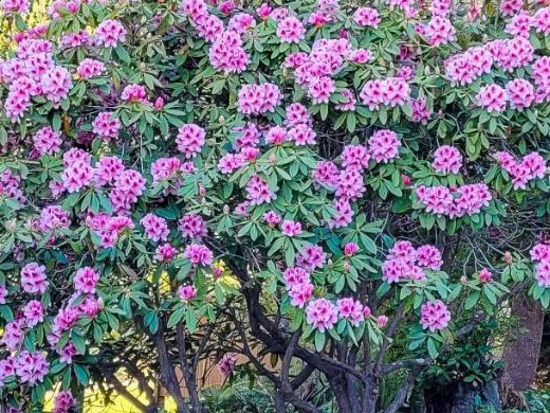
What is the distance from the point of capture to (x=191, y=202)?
146 inches

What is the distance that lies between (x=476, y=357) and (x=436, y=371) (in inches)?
9.6

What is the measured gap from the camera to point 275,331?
4.60 metres

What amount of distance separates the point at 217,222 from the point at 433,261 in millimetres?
854

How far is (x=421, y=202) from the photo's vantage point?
391cm

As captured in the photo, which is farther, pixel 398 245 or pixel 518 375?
pixel 518 375

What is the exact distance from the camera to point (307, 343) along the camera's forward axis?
419 cm

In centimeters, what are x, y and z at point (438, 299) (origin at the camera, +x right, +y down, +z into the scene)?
(58, 33, 392)

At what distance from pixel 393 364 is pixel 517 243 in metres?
0.75

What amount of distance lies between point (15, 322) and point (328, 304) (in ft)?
3.59

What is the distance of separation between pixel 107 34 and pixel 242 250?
0.96 m

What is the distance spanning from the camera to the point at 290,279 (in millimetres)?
3715

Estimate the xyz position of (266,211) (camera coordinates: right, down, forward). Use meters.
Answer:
(-0.03, 0.02, 3.74)

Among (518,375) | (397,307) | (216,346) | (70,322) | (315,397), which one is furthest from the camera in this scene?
(518,375)

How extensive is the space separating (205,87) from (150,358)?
5.05 feet

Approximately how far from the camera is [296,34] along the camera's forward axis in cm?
407

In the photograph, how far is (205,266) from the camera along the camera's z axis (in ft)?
12.1

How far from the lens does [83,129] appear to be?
4.02 m

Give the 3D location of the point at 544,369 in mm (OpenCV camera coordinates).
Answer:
(2240, 1355, 9195)

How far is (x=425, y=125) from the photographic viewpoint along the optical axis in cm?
409

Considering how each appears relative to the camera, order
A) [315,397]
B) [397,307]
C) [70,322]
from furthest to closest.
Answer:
[315,397] → [397,307] → [70,322]

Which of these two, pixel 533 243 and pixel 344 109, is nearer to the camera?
pixel 344 109

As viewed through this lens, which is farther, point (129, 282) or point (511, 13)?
point (511, 13)
